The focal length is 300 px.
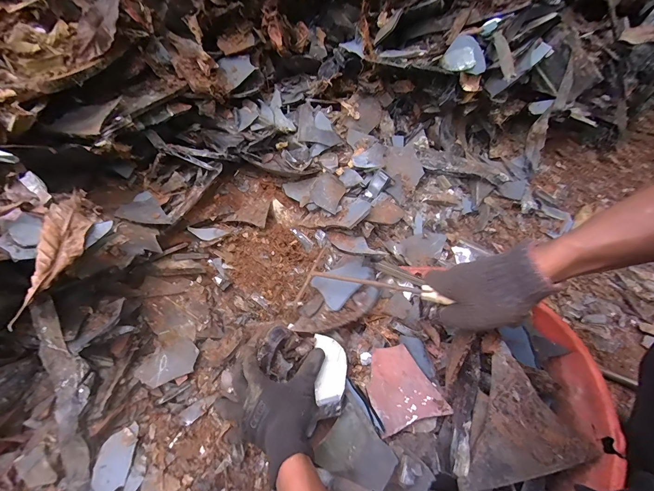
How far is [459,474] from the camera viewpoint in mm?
360

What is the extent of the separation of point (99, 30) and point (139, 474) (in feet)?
2.421

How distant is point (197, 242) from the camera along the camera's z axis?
65.9 centimetres

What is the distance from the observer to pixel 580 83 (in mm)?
683

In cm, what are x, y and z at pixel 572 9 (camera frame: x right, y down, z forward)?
(53.6, -51.6, 66.5)

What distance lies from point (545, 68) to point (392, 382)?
0.760 metres

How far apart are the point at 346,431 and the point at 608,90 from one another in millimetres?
889

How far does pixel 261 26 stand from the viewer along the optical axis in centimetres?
76.4

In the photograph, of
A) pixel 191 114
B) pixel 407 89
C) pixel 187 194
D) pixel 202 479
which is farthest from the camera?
pixel 407 89

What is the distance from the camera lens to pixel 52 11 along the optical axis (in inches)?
20.79

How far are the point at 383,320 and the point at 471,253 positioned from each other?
0.292 metres

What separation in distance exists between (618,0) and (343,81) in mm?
611

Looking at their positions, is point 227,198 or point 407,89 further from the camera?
point 407,89

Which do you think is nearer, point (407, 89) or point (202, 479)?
point (202, 479)

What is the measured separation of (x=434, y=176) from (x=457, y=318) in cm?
48.7

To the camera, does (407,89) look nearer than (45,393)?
No

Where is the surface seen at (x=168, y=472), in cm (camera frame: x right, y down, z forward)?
(-23.0, 32.8, 44.1)

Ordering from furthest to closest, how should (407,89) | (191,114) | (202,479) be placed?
(407,89) → (191,114) → (202,479)

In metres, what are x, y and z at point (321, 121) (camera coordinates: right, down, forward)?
(-0.015, -0.313, 0.768)

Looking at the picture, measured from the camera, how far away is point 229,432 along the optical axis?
1.470 ft

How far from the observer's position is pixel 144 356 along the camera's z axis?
515 millimetres

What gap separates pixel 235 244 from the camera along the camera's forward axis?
0.692m

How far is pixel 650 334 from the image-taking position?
0.548m
